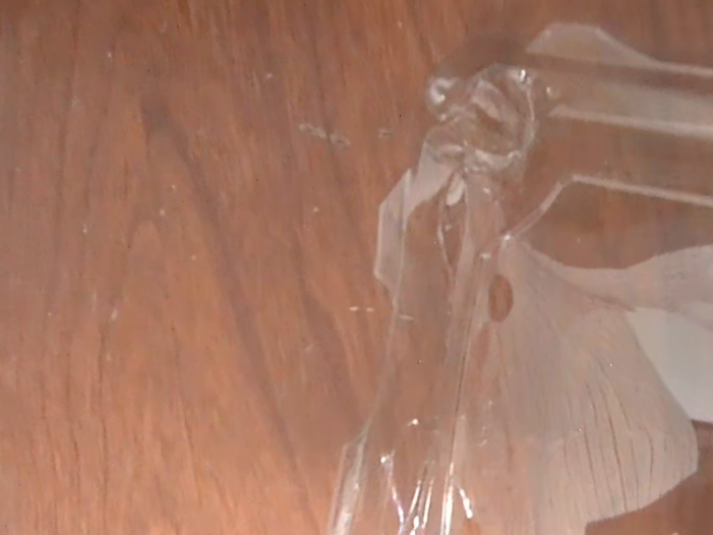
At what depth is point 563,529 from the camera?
4.94 inches

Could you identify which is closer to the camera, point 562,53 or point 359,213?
point 562,53

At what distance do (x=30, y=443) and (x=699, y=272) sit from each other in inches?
7.10

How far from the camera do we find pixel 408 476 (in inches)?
5.72

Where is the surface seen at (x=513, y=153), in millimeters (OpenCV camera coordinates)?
(30, -21, 130)

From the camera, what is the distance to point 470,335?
0.136m

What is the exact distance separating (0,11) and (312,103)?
0.096 meters

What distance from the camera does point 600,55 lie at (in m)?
0.120

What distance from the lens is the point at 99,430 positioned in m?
0.197

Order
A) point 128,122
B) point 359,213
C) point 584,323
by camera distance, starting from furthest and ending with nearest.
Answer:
point 128,122
point 359,213
point 584,323

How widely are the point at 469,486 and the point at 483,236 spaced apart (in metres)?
0.048

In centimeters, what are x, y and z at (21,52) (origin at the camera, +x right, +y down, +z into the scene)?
(-7.7, -4.8, 20.6)

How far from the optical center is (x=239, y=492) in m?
0.172

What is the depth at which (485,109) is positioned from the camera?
13.3 cm

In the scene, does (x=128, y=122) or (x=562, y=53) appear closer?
(x=562, y=53)

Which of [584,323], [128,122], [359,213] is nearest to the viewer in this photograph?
[584,323]

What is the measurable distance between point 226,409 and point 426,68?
87mm

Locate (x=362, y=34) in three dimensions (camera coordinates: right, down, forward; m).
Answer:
(0.003, -0.044, 0.149)

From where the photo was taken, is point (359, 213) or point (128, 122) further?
point (128, 122)

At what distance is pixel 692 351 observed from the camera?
4.37 inches

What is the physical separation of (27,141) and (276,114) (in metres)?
0.076

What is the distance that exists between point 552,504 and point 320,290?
0.216 ft

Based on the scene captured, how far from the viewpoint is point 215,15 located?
0.170m
